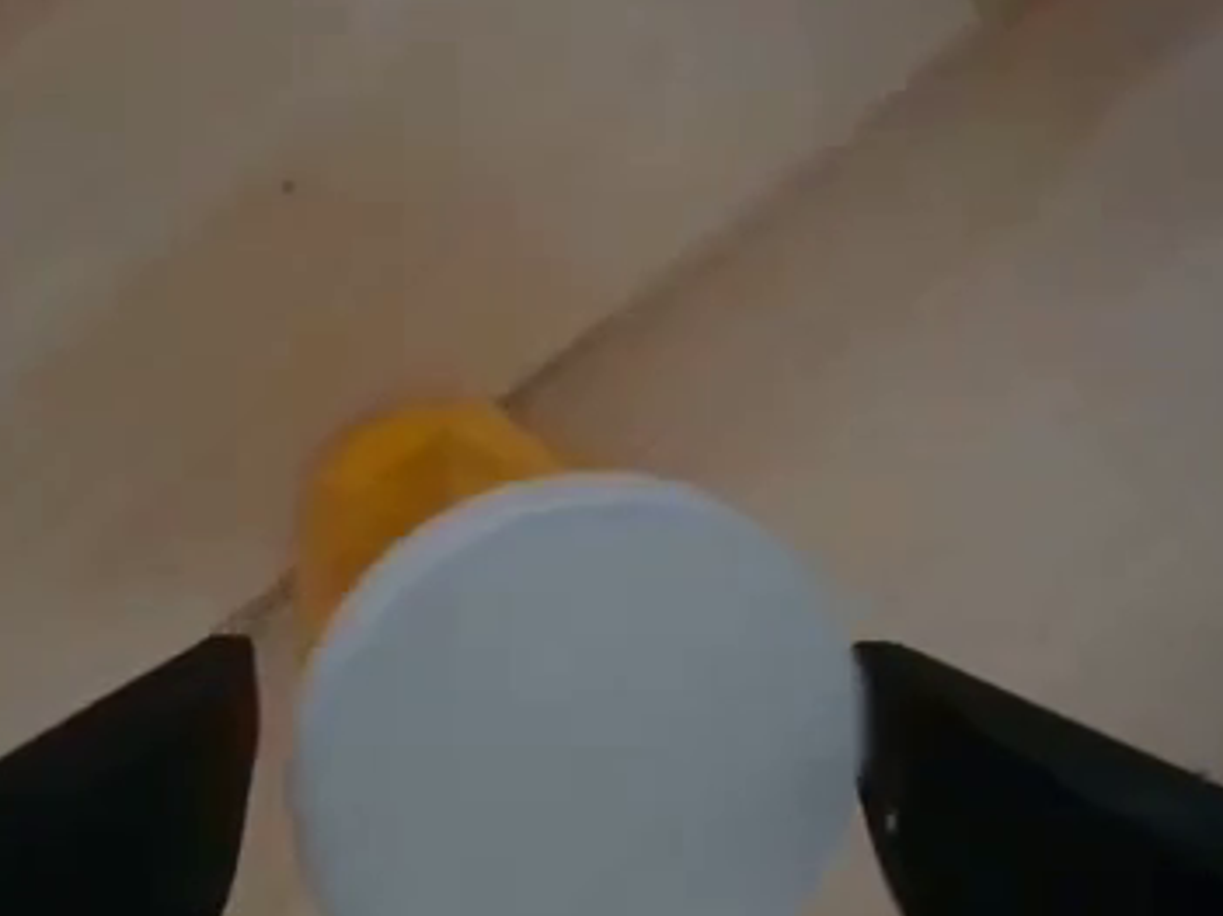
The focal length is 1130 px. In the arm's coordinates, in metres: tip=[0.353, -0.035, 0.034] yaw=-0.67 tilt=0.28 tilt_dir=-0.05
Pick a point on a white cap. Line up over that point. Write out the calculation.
White cap: at (566, 740)
Going straight down, the gripper lands at: (571, 701)
Error right in the picture ≈ -0.009 m
Error up in the picture ≈ 0.007 m (measured in the arm's xy plane; from this camera angle, the point appears below the landing spot)
Picture right, in the arm's axes = (cos(yaw), sin(yaw)) = (cos(-0.67), sin(-0.67)) = (0.784, -0.621)
Picture up, in the arm's axes = (-sin(yaw), cos(yaw)) = (0.621, 0.784)
Move = error right · picture right + error up · picture up = -0.009 · (0.784, -0.621) + 0.007 · (0.621, 0.784) = (-0.003, 0.011) m
Goal = tip + move = (0.353, -0.035) + (-0.003, 0.011) = (0.350, -0.024) m
Distance to move = √((-0.003)² + 0.011²) = 0.011 m
Lined up before the move (within 0.02 m)? 0.011 < 0.02, so yes
